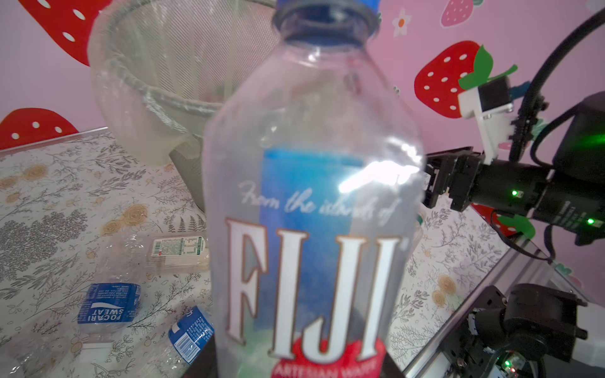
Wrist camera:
how about the surface at x=55, y=14, is it farther than 20 cm from the camera
Write 1 for yes and 0 for no. 1
How much more distant than the surface at x=59, y=273 is the surface at x=446, y=104? Use a full sentence. Relative to the camera, the surface at x=446, y=104 is deeper than the surface at x=59, y=273 by 24.5 cm.
How far off is the surface at x=184, y=41 from whoever took this picture? Use a full sentence. The distance between the camera and the surface at x=184, y=41 comes out to 32.5 cm.
Give an estimate of the distance between the surface at x=521, y=235 and the surface at x=412, y=287. Use a full sentence. The surface at x=521, y=235 and the surface at x=412, y=287 are 38.2 cm apart.
how far away is the surface at x=452, y=16 from the camera in this shot
Use a full sentence. The distance from the camera to the surface at x=452, y=16 is 51.7 cm.
I need to know which of the surface at x=521, y=235 and the surface at x=412, y=287 is farther from the camera. Use a full sentence. For the surface at x=521, y=235 versus the surface at x=412, y=287, the deeper object is the surface at x=521, y=235.
distance the surface at x=446, y=104 and the surface at x=55, y=14
Reply in plain English. Straight-line distance, the surface at x=446, y=104 to the surface at x=55, y=14: 87.2 cm.
